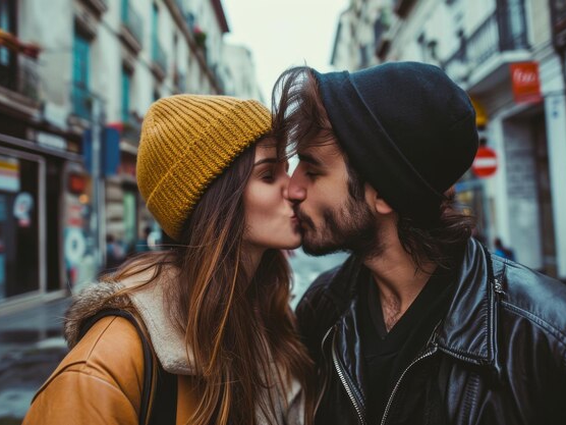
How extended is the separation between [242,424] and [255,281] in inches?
27.3

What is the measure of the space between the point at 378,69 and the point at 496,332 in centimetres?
100

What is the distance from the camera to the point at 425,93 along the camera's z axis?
1453 millimetres

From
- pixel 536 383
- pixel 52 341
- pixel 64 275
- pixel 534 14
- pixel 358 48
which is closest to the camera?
pixel 536 383

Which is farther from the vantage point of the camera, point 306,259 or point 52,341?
point 306,259

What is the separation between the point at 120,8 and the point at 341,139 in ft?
49.9

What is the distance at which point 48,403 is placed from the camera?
3.66 feet

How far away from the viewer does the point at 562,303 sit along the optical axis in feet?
4.13

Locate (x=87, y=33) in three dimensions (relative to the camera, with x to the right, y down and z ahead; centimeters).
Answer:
(-559, -512, 1218)

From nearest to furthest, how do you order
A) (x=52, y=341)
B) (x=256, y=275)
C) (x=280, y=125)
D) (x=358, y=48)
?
(x=280, y=125) < (x=256, y=275) < (x=52, y=341) < (x=358, y=48)

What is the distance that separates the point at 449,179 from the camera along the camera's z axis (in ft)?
5.12

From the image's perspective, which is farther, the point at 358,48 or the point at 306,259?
the point at 358,48

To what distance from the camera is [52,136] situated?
10.5 m

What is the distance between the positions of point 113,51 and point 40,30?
11.5 ft

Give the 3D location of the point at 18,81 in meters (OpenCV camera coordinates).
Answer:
(-5.76, -2.87, 9.35)

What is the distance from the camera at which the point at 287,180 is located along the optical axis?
71.9 inches

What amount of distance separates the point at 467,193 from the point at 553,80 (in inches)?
207

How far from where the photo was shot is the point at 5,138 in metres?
9.04

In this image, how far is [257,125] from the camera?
1683mm

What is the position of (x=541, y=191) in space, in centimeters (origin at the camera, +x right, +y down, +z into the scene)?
(643, -53, 1035)

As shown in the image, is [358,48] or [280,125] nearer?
[280,125]

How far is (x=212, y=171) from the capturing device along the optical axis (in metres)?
1.61

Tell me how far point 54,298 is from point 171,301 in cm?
1068
